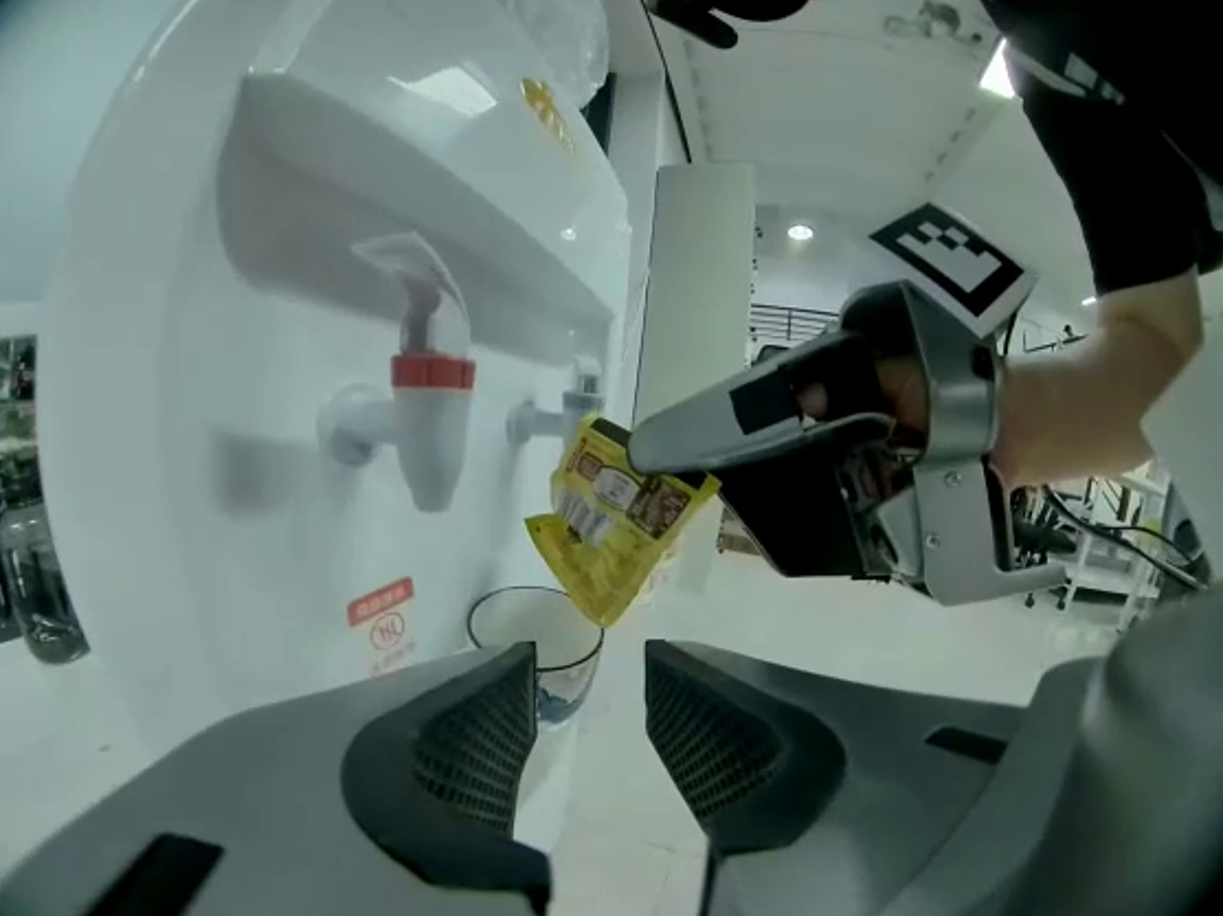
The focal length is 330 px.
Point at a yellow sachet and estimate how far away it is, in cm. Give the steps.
Location: (609, 519)
Edge pixels: (554, 475), (664, 559)
Size in the image = √((664 − 554)² + (559 − 475)²) = 138 px
Real size ≈ 6.5 cm
Depth = focal length × real size ÷ size in the image = 330 × 6.5 ÷ 138 = 15.5 cm
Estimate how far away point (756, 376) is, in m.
0.11
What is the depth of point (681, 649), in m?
0.09
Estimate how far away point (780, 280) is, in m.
4.90
